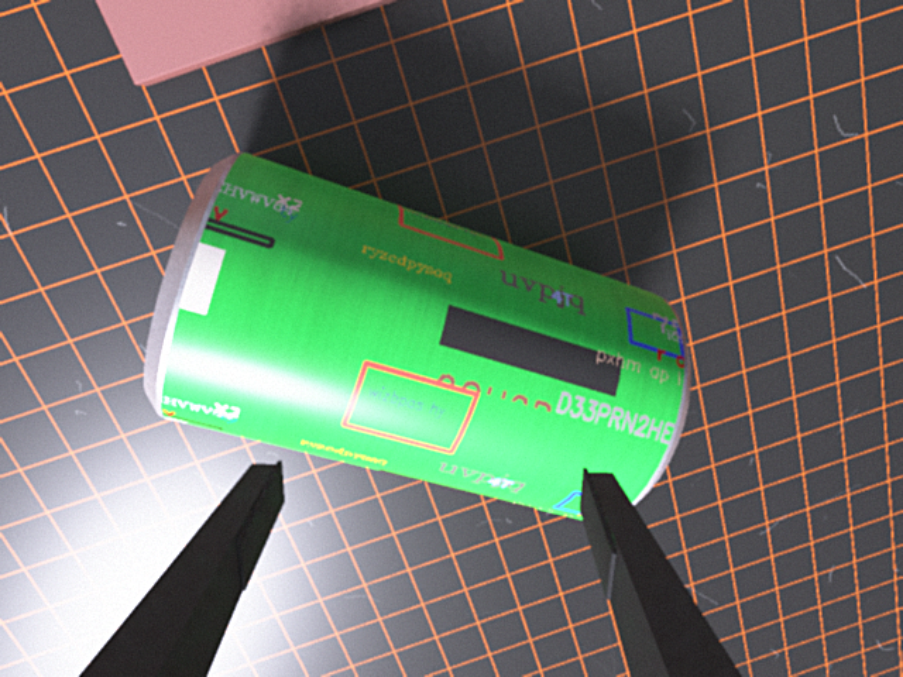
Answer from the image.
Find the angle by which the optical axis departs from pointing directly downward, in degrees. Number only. 21
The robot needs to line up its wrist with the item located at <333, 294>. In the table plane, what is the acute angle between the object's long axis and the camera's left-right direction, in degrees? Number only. 20
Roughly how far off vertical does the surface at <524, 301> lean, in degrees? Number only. 41
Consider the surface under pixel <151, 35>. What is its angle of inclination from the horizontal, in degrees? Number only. 0
